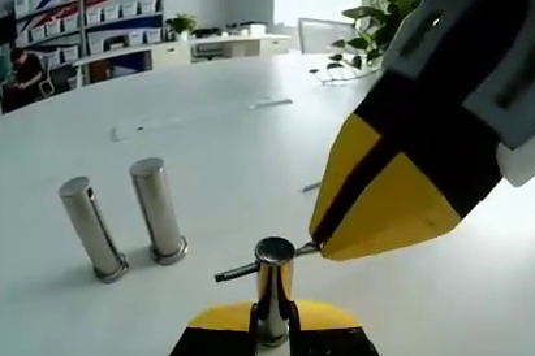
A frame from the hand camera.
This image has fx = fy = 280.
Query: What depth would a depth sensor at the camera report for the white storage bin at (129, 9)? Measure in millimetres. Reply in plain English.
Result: About 3718mm.
